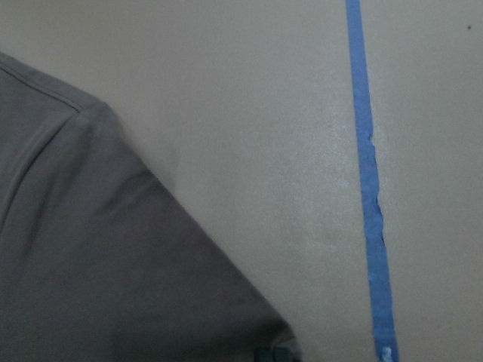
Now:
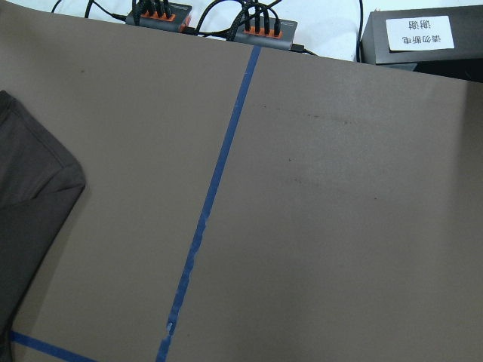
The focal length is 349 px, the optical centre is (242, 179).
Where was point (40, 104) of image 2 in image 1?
[24, 44]
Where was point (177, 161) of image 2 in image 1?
[279, 68]
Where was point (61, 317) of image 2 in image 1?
out of view
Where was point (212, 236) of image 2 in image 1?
[391, 163]
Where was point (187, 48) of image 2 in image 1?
out of view
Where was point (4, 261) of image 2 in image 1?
out of view
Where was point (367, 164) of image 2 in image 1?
out of view
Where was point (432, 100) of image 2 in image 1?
out of view
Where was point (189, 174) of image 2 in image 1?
[306, 82]
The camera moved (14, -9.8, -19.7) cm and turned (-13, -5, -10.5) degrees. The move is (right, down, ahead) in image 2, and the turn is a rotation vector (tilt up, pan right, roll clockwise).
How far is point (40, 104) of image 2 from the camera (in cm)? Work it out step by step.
Same point in image 1: (24, 44)
Lens distortion: small
Without the rotation = (24, 44) rotated by (13, 5, 10.5) degrees = (76, -88)
Disparity in y = -88 - 104 = -192 px
Pixels from centre = -88 - 179 = -267 px
Depth = (focal length * move down - pixels from centre * move ahead) / disparity = (349 * (-9.8) - (-267) * (-19.7)) / (-192) = (-3420.2 - 5259.9) / (-192) = -8680.1 / (-192) = 45.2 cm
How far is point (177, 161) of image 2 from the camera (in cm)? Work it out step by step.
Same point in image 1: (279, 68)
Lens distortion: small
Without the rotation = (279, 68) rotated by (13, 5, 10.5) degrees = (346, -17)
Disparity in y = -17 - 161 = -178 px
Pixels from centre = -17 - 179 = -196 px
Depth = (focal length * move down - pixels from centre * move ahead) / disparity = (349 * (-9.8) - (-196) * (-19.7)) / (-178) = (-3420.2 - 3861.2) / (-178) = -7281.4 / (-178) = 40.9 cm
